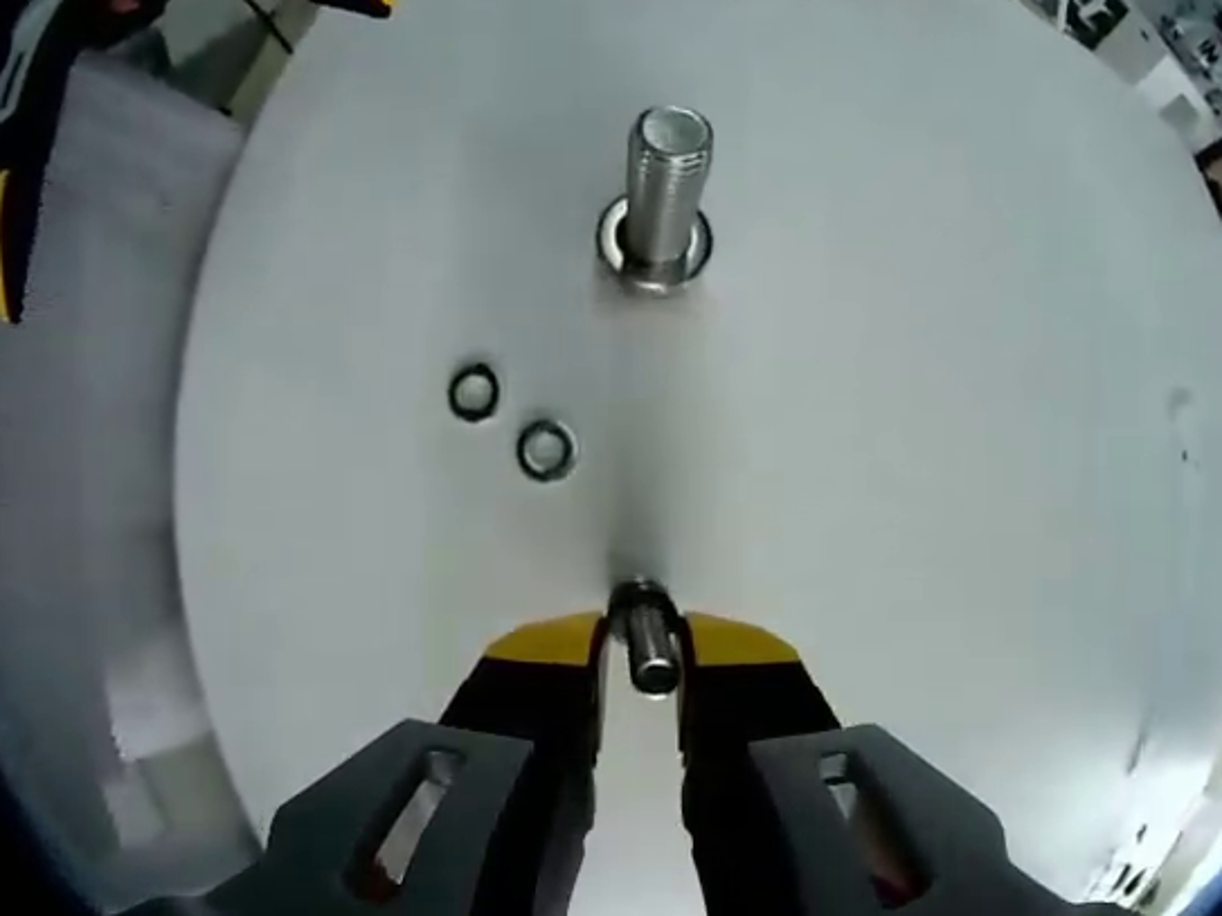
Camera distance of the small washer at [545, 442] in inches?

approx. 5.7 in

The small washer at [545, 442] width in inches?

approx. 0.8 in

